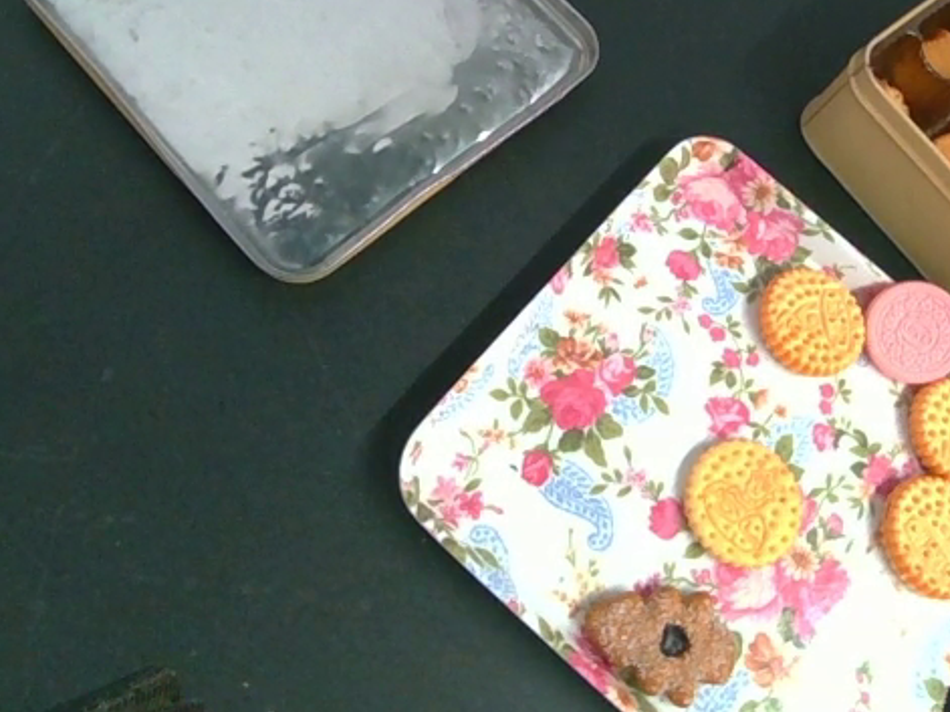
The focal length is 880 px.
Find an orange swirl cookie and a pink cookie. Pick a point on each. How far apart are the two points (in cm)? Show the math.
Orange swirl cookie: at (809, 311), depth ≈ 37.7 cm
Pink cookie: at (916, 321), depth ≈ 38.3 cm
Difference across the image ≈ 4.9 cm
Depth difference = 38.3 − 37.7 = 0.6 cm
Straight-line distance = √(difference across the image² + depth difference²) = √(4.9² + 0.6²) = 4.9 cm
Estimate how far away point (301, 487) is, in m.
0.310
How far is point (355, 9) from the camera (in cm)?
38.9
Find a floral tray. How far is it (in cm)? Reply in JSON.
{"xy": [624, 374], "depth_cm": 35.5}
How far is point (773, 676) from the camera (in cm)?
32.3
